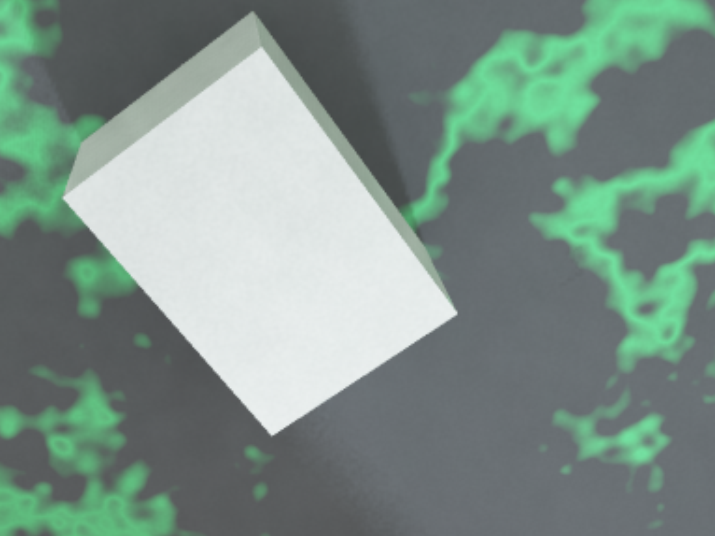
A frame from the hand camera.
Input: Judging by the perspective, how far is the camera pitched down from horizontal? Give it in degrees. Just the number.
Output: 66
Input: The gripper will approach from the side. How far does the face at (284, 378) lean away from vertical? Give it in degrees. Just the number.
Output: 90
